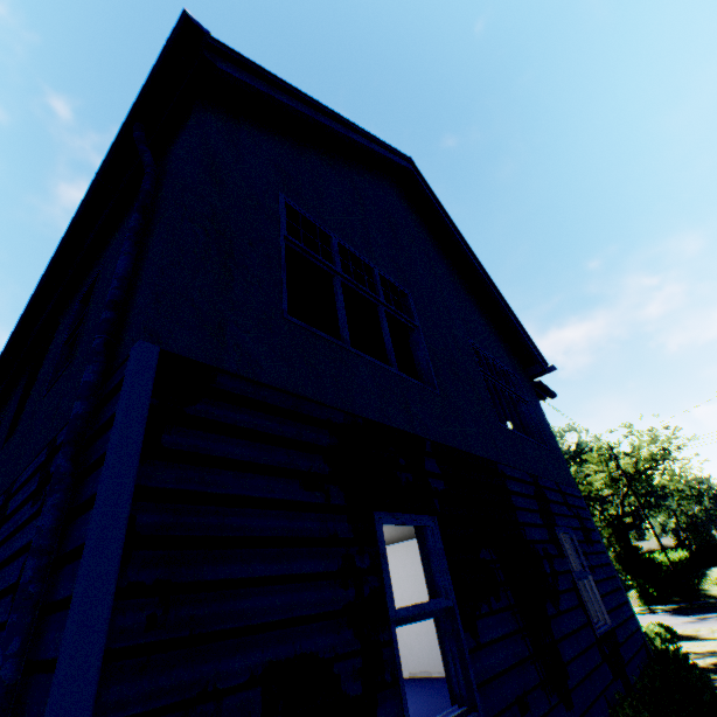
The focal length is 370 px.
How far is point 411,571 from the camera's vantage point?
1120 centimetres

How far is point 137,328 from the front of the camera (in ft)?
8.48

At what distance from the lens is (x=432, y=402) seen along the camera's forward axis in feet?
17.2

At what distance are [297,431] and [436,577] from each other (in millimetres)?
2158

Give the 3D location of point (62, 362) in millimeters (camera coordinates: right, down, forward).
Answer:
(-3774, 52, 4767)

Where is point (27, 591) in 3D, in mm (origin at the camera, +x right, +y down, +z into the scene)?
(-1690, 1190, 1909)

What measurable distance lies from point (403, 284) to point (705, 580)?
4550cm

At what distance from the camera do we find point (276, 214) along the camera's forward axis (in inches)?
175

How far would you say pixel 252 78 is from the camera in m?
4.45

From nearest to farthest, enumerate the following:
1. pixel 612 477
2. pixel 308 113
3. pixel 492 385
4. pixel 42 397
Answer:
pixel 42 397
pixel 308 113
pixel 492 385
pixel 612 477

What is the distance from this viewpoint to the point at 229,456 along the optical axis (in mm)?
2494

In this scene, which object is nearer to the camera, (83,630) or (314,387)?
(83,630)

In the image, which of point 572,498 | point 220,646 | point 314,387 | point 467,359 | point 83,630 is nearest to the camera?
point 83,630

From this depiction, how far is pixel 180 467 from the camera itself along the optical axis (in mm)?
2217

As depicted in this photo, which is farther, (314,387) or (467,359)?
(467,359)

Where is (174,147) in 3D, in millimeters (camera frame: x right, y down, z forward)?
(-2006, -2301, 4079)

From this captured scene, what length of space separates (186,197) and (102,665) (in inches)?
130

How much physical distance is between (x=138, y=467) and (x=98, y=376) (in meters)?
0.99

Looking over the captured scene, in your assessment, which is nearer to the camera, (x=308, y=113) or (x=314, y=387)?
(x=314, y=387)

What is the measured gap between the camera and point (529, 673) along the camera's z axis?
3.94 m

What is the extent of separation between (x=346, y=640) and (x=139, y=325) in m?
2.56

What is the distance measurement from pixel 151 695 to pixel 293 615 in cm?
84

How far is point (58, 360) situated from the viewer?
15.7 ft
